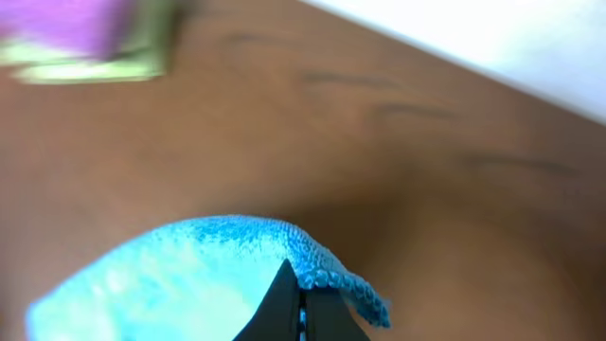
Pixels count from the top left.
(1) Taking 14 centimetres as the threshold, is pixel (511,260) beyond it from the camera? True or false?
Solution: true
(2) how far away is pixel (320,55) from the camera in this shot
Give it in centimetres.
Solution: about 36.0 centimetres
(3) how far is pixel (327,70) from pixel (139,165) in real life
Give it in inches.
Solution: about 9.3 inches
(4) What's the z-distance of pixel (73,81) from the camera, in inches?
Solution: about 14.9 inches
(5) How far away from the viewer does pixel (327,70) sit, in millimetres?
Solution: about 353 millimetres
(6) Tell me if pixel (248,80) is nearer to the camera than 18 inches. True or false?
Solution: true
